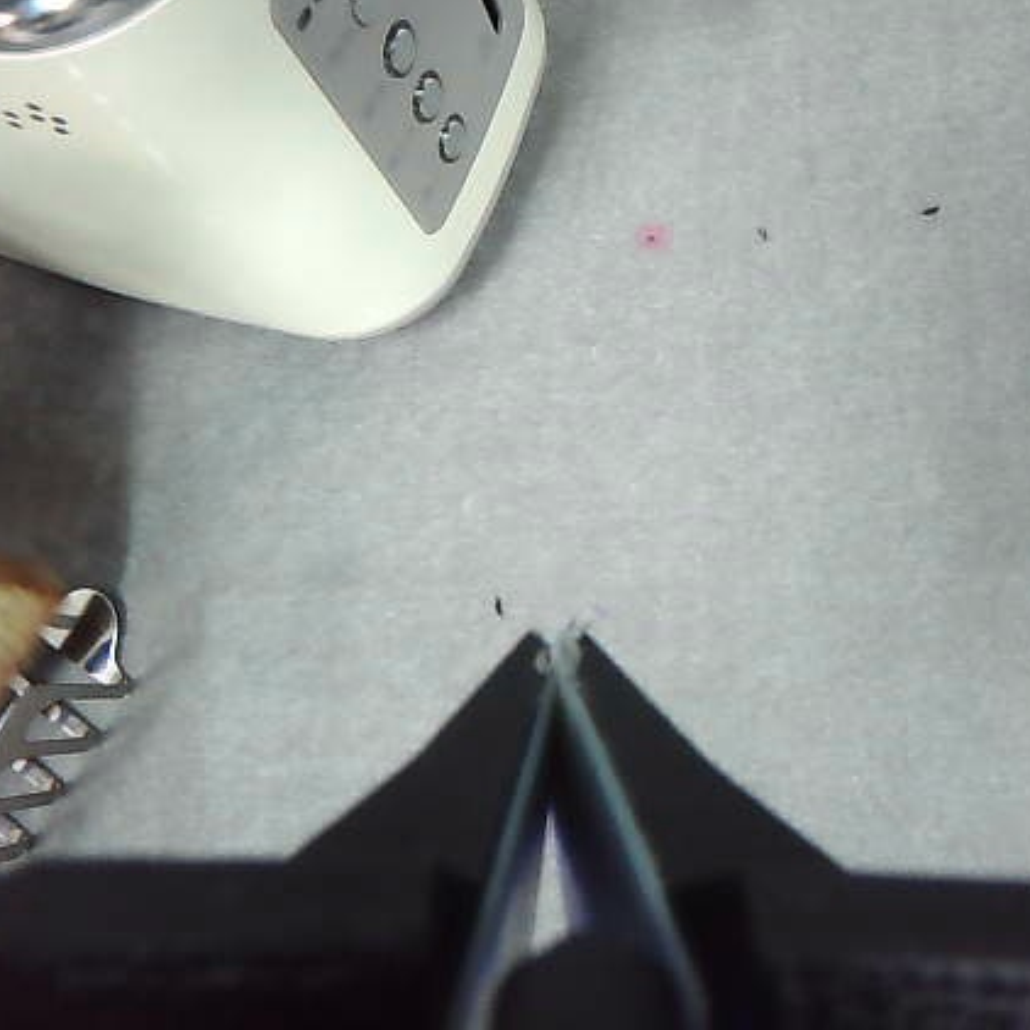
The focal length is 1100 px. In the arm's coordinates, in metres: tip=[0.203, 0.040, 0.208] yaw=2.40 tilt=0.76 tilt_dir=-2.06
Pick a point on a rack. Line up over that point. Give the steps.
Rack: pixel (23, 772)
Where the gripper would land: (729, 769)
Gap right in the picture ≈ -0.226 m
Gap up in the picture ≈ 0.001 m
Picture right, in the arm's axes = (cos(yaw), sin(yaw)) = (cos(2.40), sin(2.40)) = (-0.737, 0.675)
Picture up, in the arm's axes = (-sin(yaw), cos(yaw)) = (-0.675, -0.737)
Move = gap right × picture right + gap up × picture up = -0.226 × (-0.737, 0.675) + 0.001 × (-0.675, -0.737) = (0.166, -0.153) m
Goal = tip + move = (0.203, 0.040) + (0.166, -0.153) = (0.369, -0.113) m
Length of the move = √(0.166² + (-0.153)²) = 0.226 m
Lined up to begin with (within 0.02 m)? 0.226 ≥ 0.02, so no
